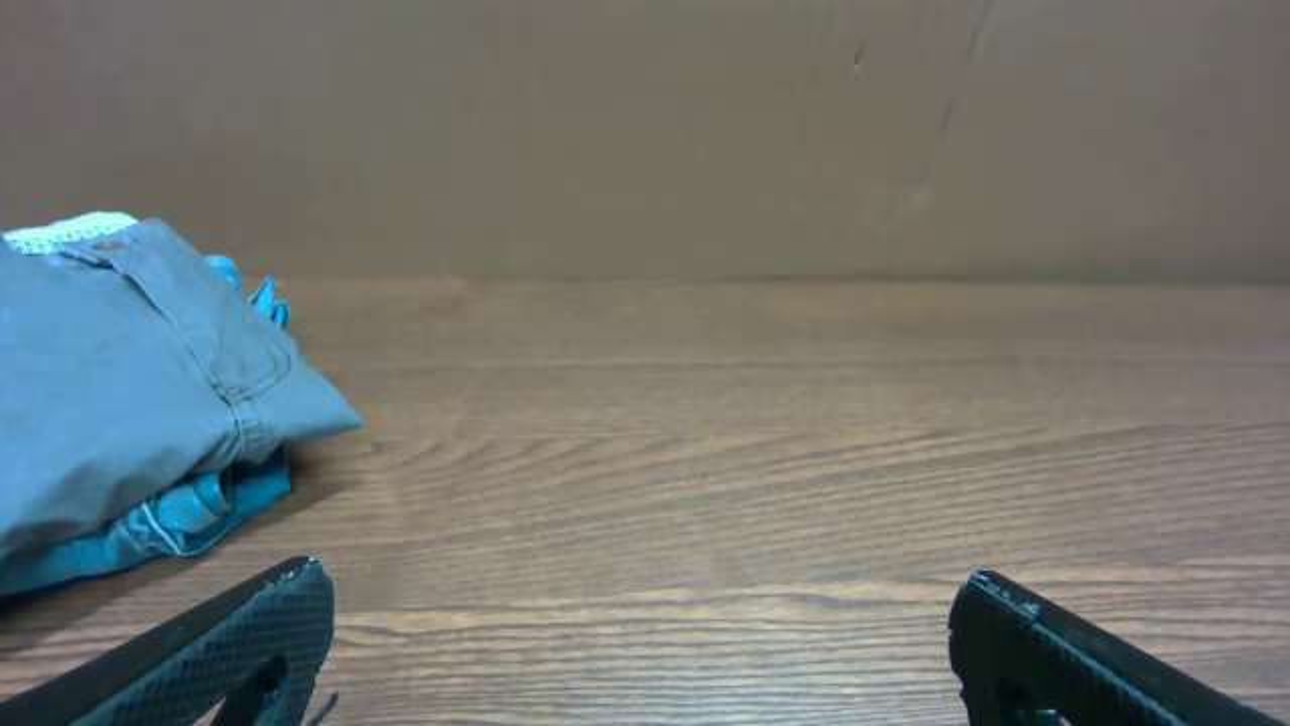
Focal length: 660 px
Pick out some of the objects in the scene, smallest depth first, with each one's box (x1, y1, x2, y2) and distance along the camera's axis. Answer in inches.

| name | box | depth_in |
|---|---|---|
| folded blue denim clothing | [0, 220, 361, 569] | 11.2 |
| folded blue denim clothing | [0, 256, 290, 595] | 11.3 |

